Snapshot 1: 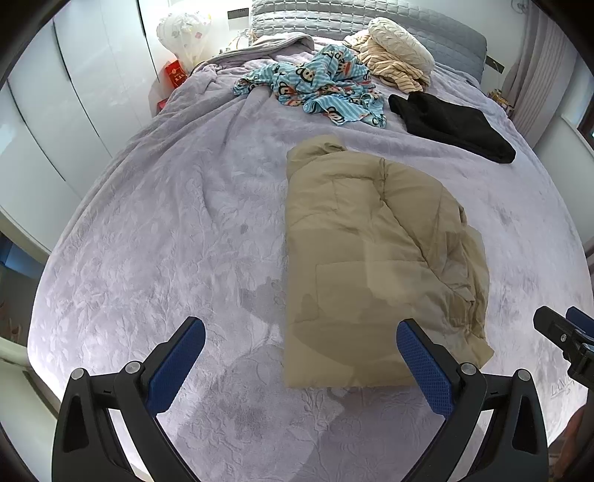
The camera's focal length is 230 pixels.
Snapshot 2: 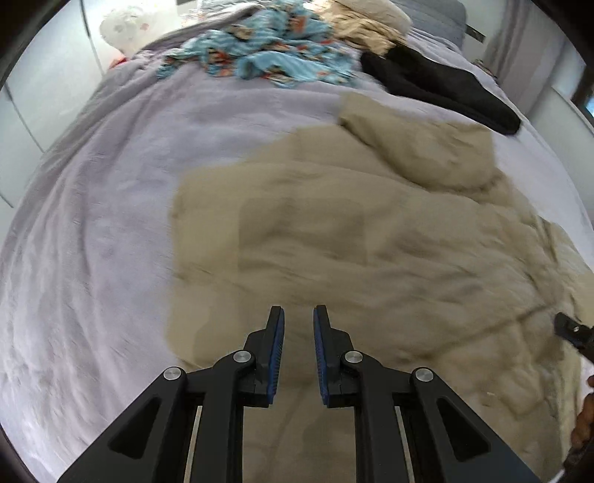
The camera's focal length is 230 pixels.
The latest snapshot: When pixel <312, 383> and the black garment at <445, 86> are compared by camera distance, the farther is the black garment at <445, 86>.
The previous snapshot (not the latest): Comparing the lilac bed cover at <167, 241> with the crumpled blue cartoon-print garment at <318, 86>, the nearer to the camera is the lilac bed cover.
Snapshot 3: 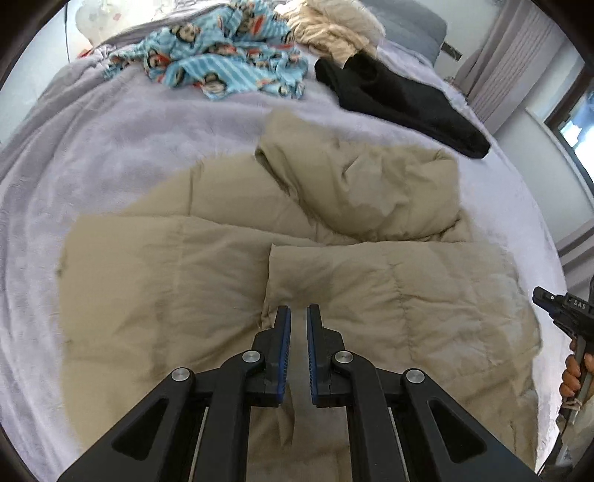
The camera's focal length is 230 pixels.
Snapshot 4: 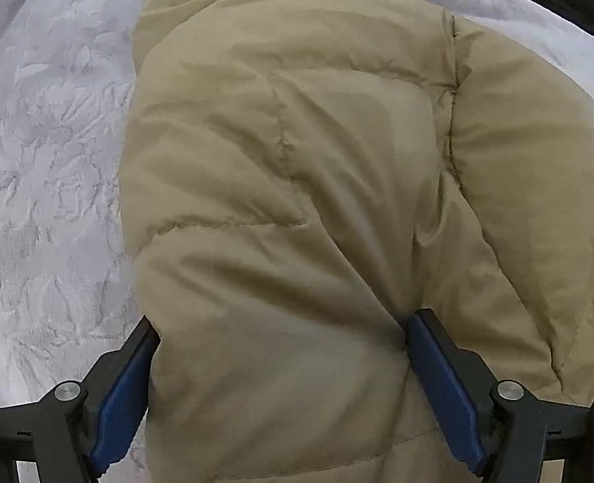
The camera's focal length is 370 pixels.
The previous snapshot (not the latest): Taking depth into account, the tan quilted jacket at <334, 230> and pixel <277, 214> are 0.053 m apart.
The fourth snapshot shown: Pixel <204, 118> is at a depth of 0.111 m.
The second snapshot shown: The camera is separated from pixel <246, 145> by 0.253 m.
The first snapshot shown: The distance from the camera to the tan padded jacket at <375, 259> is 0.241 m.
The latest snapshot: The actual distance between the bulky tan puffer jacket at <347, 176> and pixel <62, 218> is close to 0.164 m.
